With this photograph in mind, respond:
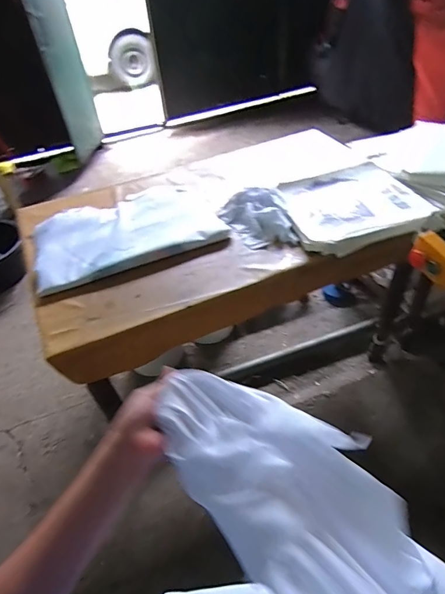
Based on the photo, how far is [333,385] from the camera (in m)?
1.603

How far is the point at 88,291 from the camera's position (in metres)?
1.056

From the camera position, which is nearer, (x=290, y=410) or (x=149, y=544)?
(x=290, y=410)

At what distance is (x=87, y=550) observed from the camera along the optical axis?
34.4 cm

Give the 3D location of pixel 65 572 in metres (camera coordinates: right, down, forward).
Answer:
(-0.145, 0.254, 0.330)

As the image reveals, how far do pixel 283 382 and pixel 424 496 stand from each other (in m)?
0.674

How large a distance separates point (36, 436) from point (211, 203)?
3.921 feet

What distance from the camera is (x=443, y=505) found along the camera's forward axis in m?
1.157

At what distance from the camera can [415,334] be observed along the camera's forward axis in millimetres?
1723

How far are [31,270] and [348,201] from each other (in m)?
0.976

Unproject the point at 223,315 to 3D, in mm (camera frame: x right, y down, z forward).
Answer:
(4, 53, 1068)

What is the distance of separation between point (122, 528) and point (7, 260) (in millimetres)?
1783

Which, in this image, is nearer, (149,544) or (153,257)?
(153,257)

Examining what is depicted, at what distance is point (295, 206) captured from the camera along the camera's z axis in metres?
1.226

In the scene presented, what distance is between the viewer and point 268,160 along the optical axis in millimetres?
1656

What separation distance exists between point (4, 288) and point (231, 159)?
1604 mm

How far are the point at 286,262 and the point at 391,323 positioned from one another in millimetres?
745

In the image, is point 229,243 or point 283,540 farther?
point 229,243

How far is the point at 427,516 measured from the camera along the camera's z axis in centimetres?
116.2

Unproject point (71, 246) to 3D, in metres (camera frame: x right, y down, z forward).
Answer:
(-0.438, -0.140, 1.172)

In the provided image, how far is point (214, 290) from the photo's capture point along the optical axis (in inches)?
40.61

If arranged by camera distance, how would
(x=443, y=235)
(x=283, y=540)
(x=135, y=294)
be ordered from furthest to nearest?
(x=135, y=294) > (x=443, y=235) > (x=283, y=540)

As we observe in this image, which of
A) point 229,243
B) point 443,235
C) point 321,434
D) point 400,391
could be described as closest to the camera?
point 321,434
